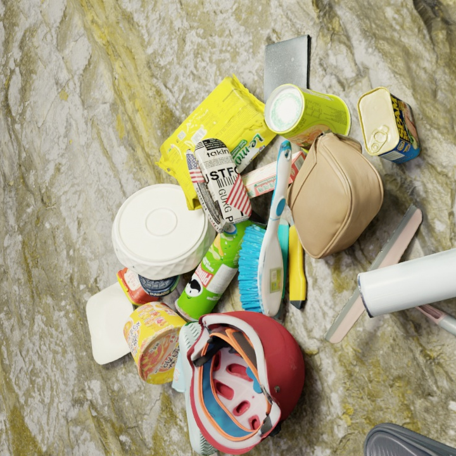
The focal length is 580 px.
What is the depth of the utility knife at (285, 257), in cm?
104.0
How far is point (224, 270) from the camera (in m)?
1.057
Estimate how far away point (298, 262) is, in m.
1.010
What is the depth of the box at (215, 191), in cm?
103.0
